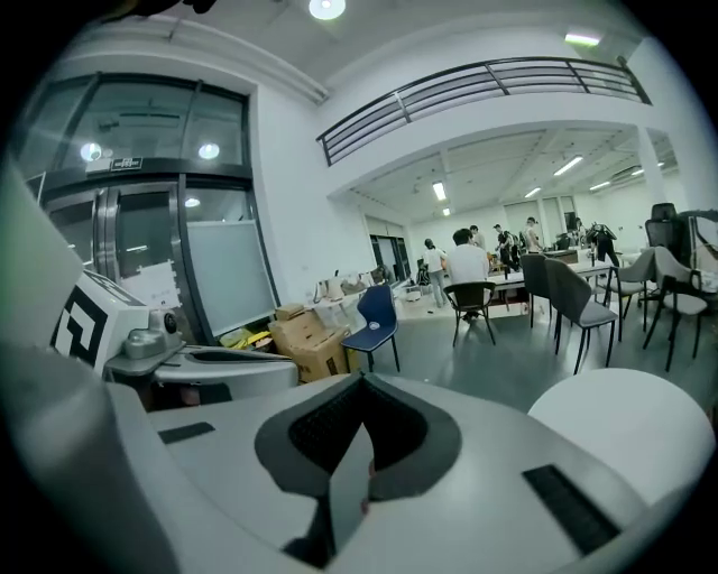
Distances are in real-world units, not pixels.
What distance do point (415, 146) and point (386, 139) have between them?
0.481 m

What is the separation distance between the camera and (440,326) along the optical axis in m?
2.274

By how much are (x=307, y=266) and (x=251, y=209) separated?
1.173 m

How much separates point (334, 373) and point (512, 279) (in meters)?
2.417

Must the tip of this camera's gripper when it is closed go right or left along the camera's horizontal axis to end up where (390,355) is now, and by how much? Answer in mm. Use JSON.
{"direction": "right", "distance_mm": 339}

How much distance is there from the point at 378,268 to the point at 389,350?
1.163 meters

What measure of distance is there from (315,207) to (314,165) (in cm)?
89.4

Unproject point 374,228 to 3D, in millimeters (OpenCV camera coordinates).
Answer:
(340, -1685, 4709)

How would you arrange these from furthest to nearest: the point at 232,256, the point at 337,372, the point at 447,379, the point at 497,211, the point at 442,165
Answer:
the point at 497,211, the point at 442,165, the point at 232,256, the point at 337,372, the point at 447,379

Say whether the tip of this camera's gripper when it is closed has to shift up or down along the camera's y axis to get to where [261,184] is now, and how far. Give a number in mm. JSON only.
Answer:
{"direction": "up", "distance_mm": 1399}

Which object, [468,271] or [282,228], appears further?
[282,228]

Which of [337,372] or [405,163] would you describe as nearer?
[337,372]

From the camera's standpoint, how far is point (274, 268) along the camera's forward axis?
2.048 meters

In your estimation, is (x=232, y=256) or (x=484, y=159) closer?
(x=232, y=256)

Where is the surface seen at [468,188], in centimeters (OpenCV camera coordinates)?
(308.0, -284.6, 404.3)

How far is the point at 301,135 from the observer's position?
2338mm

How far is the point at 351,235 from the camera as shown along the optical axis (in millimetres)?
3350

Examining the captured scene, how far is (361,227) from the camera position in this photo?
147.46 inches

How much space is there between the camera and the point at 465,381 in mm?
1148

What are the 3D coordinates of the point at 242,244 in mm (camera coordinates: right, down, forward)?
(-1548, -541, 1896)

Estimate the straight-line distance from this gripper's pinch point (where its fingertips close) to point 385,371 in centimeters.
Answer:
171.3

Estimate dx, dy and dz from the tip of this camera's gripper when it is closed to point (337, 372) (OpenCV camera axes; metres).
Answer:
(-0.226, 0.744, 1.350)

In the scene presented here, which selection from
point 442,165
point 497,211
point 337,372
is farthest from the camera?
point 497,211

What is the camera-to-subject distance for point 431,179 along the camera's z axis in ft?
11.056

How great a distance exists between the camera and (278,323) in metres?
1.626

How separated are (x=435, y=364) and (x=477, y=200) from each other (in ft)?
19.897

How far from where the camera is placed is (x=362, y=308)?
1732 mm
